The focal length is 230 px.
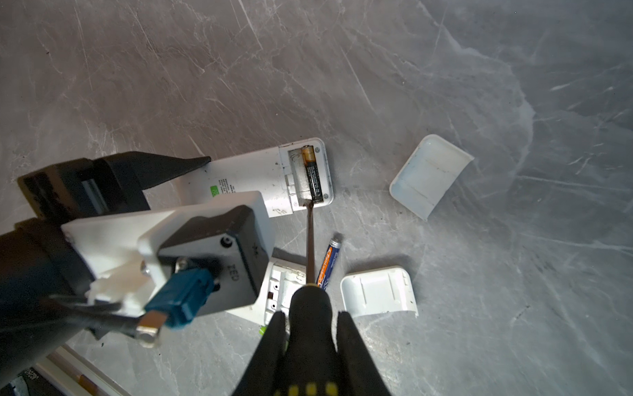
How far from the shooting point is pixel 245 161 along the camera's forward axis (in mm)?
192

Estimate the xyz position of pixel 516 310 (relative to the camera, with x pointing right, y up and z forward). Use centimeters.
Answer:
(14.4, -7.5, 17.2)

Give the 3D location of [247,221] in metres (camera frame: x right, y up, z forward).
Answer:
(-0.027, -0.009, 0.091)

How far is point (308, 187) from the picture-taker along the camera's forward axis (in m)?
0.196

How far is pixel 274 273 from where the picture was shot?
0.202 m

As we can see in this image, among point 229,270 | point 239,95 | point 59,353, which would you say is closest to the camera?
point 229,270

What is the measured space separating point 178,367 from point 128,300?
0.219 metres

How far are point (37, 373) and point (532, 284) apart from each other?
56.1 cm

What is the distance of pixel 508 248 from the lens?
17.4 cm

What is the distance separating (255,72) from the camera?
0.740 feet

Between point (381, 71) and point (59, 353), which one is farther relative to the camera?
point (59, 353)

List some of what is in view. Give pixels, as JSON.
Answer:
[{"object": "screwdriver", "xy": [311, 240]}]

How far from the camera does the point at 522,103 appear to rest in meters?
0.172

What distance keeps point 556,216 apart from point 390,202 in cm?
11.1

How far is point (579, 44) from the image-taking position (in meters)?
0.164

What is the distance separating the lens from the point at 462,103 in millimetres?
182

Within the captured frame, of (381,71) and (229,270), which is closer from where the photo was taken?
(229,270)

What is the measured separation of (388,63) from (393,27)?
30 millimetres
